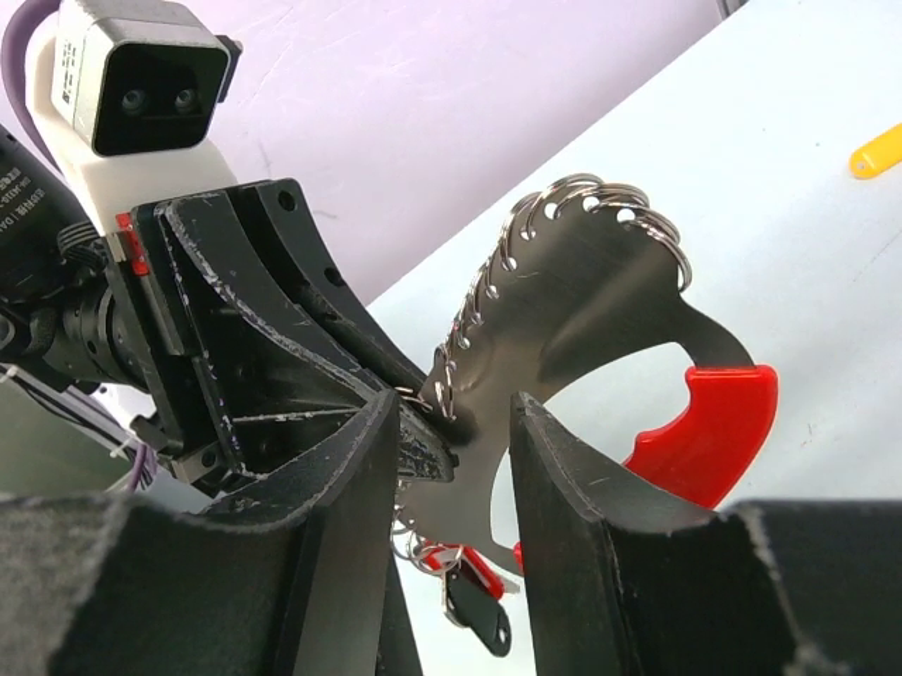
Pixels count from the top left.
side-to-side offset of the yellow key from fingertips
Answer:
0.287 m to the right
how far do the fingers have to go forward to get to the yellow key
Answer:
Approx. 0.251 m
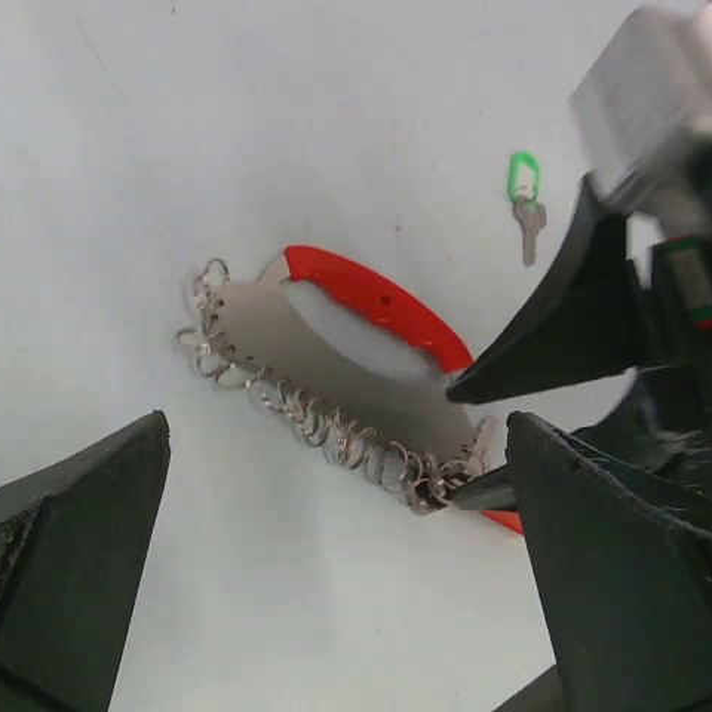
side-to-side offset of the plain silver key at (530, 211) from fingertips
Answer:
0.129 m to the right
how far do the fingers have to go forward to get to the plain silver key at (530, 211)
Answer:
Approx. 0.242 m
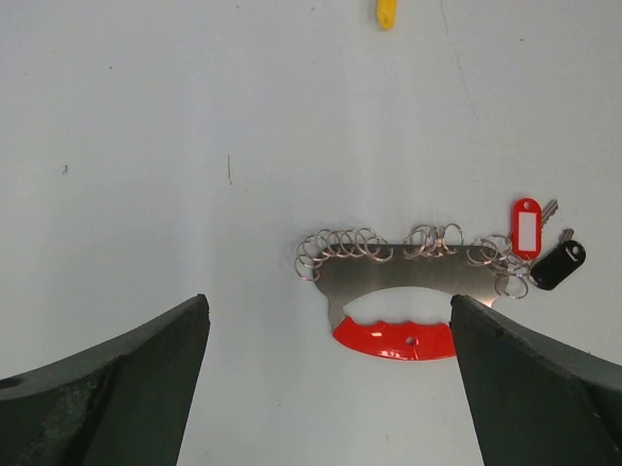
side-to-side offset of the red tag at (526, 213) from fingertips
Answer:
0.154 m to the right
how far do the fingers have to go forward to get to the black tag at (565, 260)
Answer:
Approx. 0.119 m
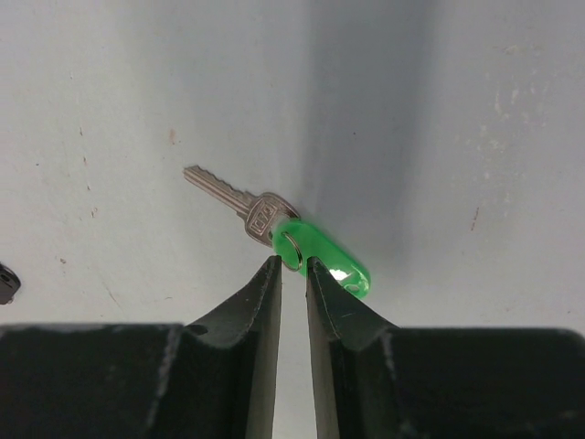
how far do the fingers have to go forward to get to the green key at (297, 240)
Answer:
Approx. 0.008 m
